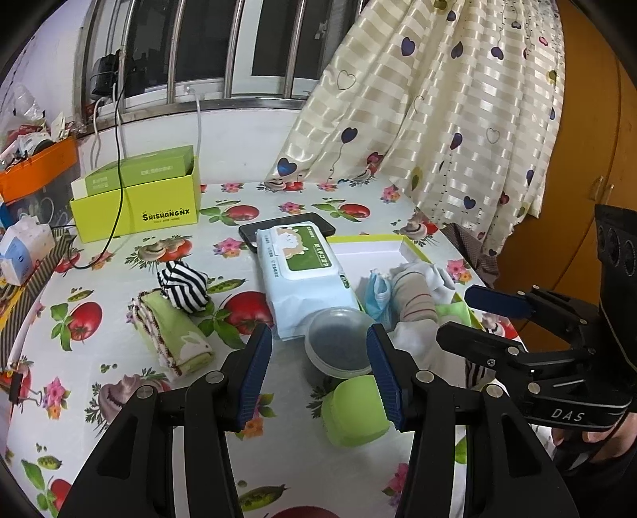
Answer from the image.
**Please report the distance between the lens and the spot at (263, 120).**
Close to 19.3 in.

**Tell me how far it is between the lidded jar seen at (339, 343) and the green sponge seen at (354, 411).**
The distance is about 2.5 in.

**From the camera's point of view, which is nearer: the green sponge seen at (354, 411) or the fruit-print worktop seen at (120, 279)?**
It looks like the green sponge is nearer.

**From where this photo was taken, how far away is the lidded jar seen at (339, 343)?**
Estimated at 8.0 in.

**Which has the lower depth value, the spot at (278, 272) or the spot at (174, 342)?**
That would be the spot at (174, 342).

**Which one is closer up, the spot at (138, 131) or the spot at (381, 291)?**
The spot at (381, 291) is closer.

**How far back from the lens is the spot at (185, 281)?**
The camera is 9.3 in from the spot at (185, 281).

